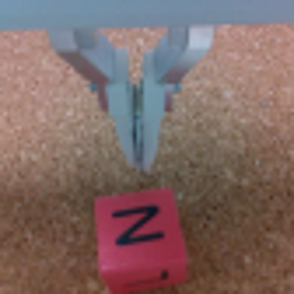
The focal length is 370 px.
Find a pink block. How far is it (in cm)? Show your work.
Location: (141, 243)
Edge pixels: (100, 246), (179, 236)
Size in the image = sqrt((179 - 100)^2 + (246 - 236)^2) = 80 px
Actual size: about 3.3 cm
Depth = focal length * actual size / size in the image = 370 * 3.3 / 80 = 15.3 cm
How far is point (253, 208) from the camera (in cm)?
19.3
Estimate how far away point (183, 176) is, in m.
0.206
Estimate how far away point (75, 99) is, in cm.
24.1
